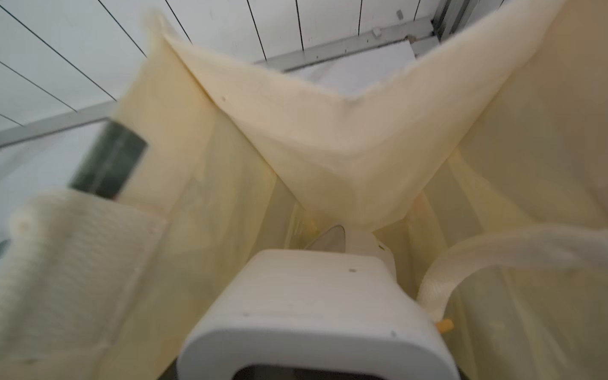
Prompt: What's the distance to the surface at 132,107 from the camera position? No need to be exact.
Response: 78 mm

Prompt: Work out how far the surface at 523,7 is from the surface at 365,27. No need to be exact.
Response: 337 mm

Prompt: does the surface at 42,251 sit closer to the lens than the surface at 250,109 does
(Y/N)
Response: Y

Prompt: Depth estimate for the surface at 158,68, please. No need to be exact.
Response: 82 mm

